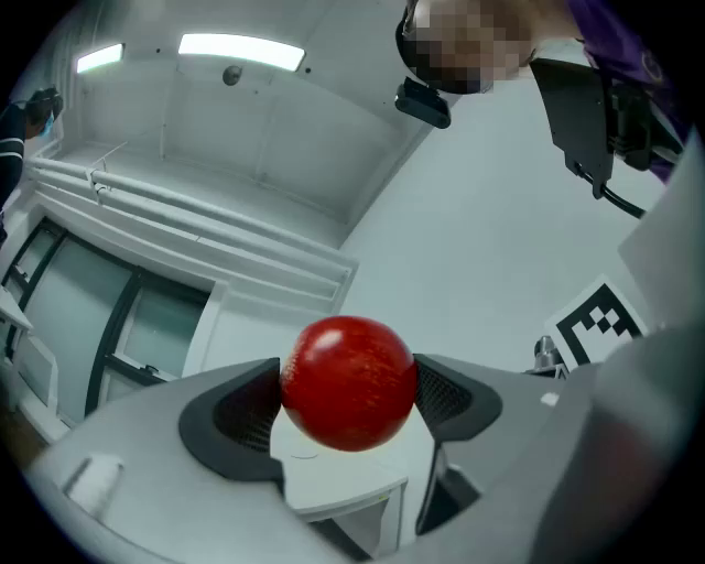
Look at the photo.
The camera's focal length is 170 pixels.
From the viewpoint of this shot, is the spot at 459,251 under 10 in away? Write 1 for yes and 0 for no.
0
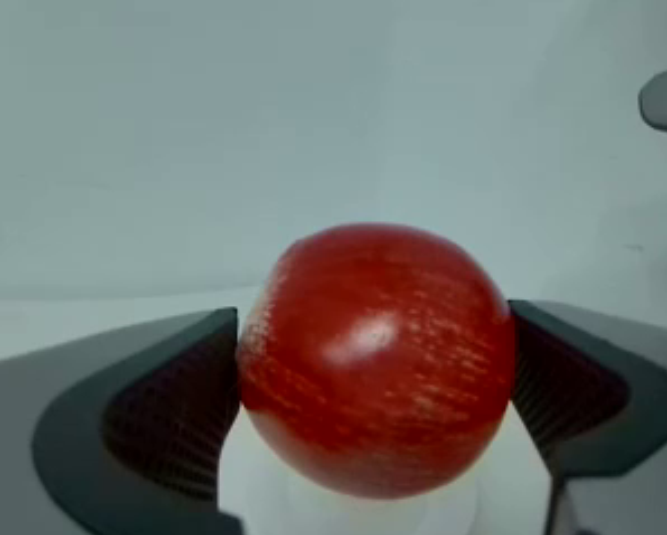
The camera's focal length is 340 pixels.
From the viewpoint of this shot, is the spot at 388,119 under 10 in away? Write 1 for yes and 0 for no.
0
